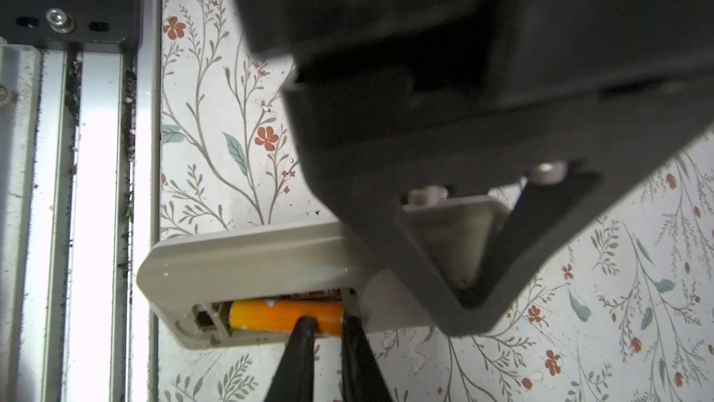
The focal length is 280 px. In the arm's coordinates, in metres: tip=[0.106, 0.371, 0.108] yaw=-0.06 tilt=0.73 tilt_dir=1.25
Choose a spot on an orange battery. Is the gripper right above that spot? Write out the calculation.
Orange battery: at (254, 314)
Where the gripper would land: (324, 332)
Offset right in the image ≈ -0.023 m
Offset up in the image ≈ 0.005 m
Image right, in the arm's axes = (cos(yaw), sin(yaw)) = (cos(-0.06), sin(-0.06)) = (0.998, -0.060)
Image up, in the arm's axes = (-sin(yaw), cos(yaw)) = (0.060, 0.998)
Move = offset right × image right + offset up × image up = -0.023 × (0.998, -0.060) + 0.005 × (0.060, 0.998) = (-0.023, 0.006) m
New position = tip + move = (0.106, 0.371) + (-0.023, 0.006) = (0.083, 0.377) m
Length of the move = √((-0.023)² + 0.006²) = 0.024 m
Lined up (within 0.02 m)? 0.024 ≥ 0.02, so no
